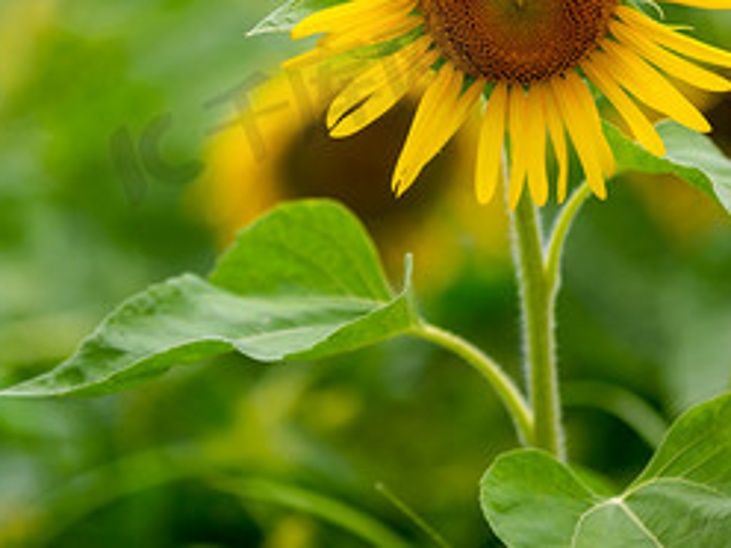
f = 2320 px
Prompt: What depth would a depth sensor at the camera report for the large green leaf located at (246, 307), in inches? No need to be exact. Number only.
Response: 31

Prompt: Am I right that the green stem located at (537, 328) is wider than 1 inch?
Response: no

